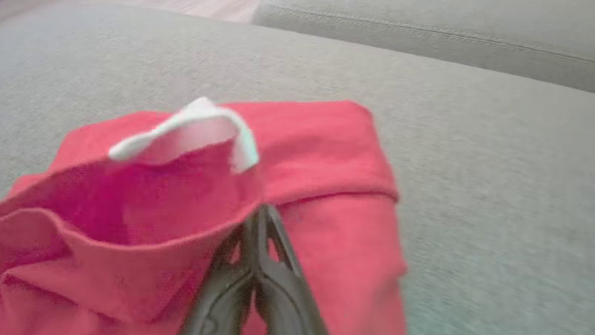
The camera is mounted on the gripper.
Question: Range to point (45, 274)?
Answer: 10 cm

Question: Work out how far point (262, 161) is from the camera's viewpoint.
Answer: 13 cm

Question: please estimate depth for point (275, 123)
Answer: 14 cm

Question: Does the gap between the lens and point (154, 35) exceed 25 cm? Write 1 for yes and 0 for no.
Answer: 1

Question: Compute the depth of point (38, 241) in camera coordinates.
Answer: 10 cm

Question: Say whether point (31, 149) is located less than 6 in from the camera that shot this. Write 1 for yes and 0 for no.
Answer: 0

